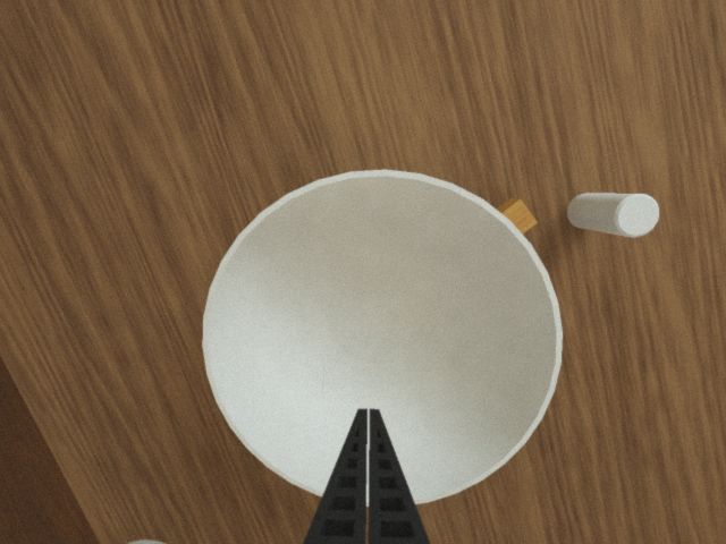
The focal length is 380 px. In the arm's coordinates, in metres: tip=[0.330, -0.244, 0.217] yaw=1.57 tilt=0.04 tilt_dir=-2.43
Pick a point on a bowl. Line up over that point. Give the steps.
Bowl: pixel (382, 330)
Where the gripper would land: (374, 314)
Error right in the picture ≈ 0.006 m
Error up in the picture ≈ -0.012 m
Picture right, in the arm's axes = (cos(yaw), sin(yaw)) = (cos(1.57), sin(1.57)) = (0.001, 1.000)
Picture up, in the arm's axes = (-sin(yaw), cos(yaw)) = (-1.000, 0.001)
Move = error right · picture right + error up · picture up = 0.006 · (0.001, 1.000) + (-0.012) · (-1.000, 0.001) = (0.012, 0.006) m
Target = tip + move = (0.330, -0.244) + (0.012, 0.006) = (0.342, -0.238) m
Length of the move = √(0.012² + 0.006²) = 0.013 m
Lined up to begin with (within 0.02 m)? 0.013 < 0.02, so yes
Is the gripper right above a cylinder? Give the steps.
Cylinder: pixel (614, 213)
Where the gripper would land: (374, 314)
Error right in the picture ≈ 0.127 m
Error up in the picture ≈ 0.075 m
Picture right, in the arm's axes = (cos(yaw), sin(yaw)) = (cos(1.57), sin(1.57)) = (0.001, 1.000)
Picture up, in the arm's axes = (-sin(yaw), cos(yaw)) = (-1.000, 0.001)
Move = error right · picture right + error up · picture up = 0.127 · (0.001, 1.000) + 0.075 · (-1.000, 0.001) = (-0.075, 0.127) m
Target = tip + move = (0.330, -0.244) + (-0.075, 0.127) = (0.255, -0.117) m
Length of the move = √((-0.075)² + 0.127²) = 0.147 m
Lined up (within 0.02 m)? 0.147 ≥ 0.02, so no
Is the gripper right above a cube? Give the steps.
Cube: pixel (517, 214)
Where the gripper would land: (374, 314)
Error right in the picture ≈ 0.089 m
Error up in the picture ≈ 0.072 m
Picture right, in the arm's axes = (cos(yaw), sin(yaw)) = (cos(1.57), sin(1.57)) = (0.001, 1.000)
Picture up, in the arm's axes = (-sin(yaw), cos(yaw)) = (-1.000, 0.001)
Move = error right · picture right + error up · picture up = 0.089 · (0.001, 1.000) + 0.072 · (-1.000, 0.001) = (-0.072, 0.089) m
Target = tip + move = (0.330, -0.244) + (-0.072, 0.089) = (0.258, -0.155) m
Length of the move = √((-0.072)² + 0.089²) = 0.114 m
Lined up (within 0.02 m)? 0.114 ≥ 0.02, so no
